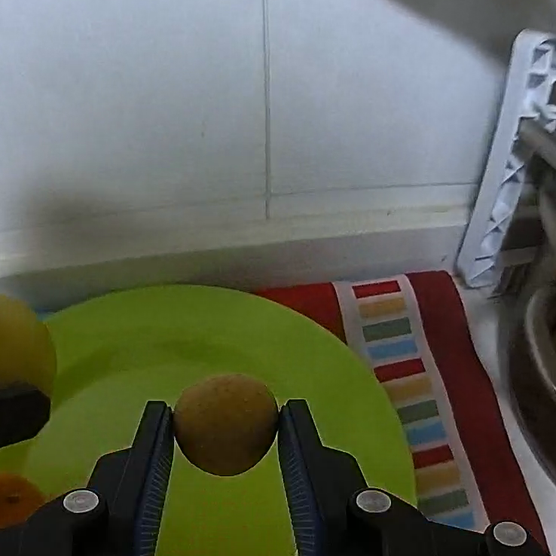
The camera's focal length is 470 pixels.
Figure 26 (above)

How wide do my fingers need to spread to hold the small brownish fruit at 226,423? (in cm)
Roughly 2.5 cm.
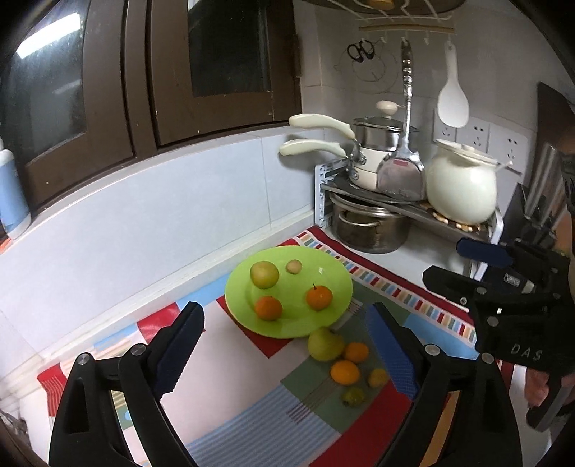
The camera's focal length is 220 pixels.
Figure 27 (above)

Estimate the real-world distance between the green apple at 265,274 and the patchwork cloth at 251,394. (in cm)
Roughly 19.8 cm.
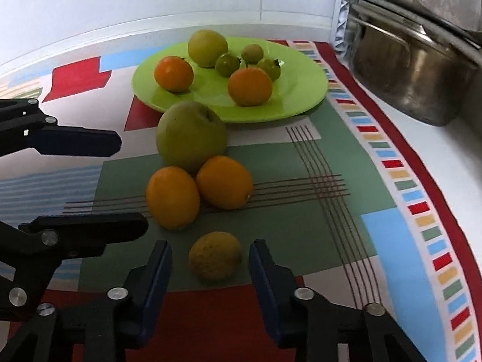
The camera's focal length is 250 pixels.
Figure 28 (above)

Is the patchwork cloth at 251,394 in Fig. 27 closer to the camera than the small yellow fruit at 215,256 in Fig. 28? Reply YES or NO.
NO.
